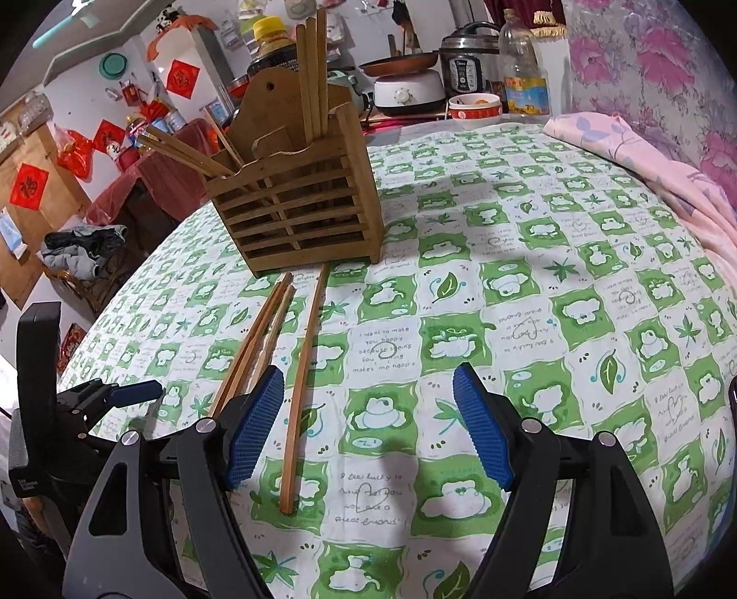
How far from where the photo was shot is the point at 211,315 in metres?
0.26

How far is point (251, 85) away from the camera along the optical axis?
200 millimetres

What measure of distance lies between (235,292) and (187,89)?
2583mm

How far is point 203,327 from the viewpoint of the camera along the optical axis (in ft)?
0.83

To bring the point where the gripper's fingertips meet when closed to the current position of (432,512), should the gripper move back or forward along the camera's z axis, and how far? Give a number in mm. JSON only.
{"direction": "back", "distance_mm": 26}

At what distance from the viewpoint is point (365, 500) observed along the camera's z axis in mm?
115

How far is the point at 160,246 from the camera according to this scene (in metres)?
0.54

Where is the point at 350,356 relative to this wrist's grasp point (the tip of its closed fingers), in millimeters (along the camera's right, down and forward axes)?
(-14, 4, 56)

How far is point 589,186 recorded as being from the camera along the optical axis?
9.77 inches

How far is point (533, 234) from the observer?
0.22m

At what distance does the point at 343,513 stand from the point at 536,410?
0.11 meters

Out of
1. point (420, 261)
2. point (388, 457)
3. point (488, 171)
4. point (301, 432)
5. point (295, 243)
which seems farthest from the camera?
point (488, 171)

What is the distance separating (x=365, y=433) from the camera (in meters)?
0.14

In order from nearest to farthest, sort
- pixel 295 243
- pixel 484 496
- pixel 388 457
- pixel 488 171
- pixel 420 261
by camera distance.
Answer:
pixel 484 496 < pixel 388 457 < pixel 420 261 < pixel 295 243 < pixel 488 171

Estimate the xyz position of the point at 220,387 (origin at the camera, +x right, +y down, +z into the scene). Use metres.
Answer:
(-0.114, 0.071, 0.188)

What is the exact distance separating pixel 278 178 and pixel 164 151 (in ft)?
0.37

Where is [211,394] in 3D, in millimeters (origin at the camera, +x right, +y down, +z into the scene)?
(-125, 79, 189)

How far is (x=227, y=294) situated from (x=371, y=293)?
16.9cm

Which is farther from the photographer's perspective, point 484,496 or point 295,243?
point 295,243

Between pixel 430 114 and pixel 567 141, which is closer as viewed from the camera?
pixel 567 141

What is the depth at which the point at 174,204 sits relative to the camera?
1.44 meters

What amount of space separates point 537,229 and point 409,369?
175 millimetres

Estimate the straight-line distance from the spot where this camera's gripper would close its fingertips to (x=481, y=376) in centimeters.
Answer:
6.6

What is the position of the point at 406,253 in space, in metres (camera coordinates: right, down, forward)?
(0.033, -0.036, 0.246)

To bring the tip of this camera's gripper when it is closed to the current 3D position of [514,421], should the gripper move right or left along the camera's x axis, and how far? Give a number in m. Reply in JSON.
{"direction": "right", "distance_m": 0.045}

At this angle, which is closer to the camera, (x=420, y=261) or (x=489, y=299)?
(x=489, y=299)
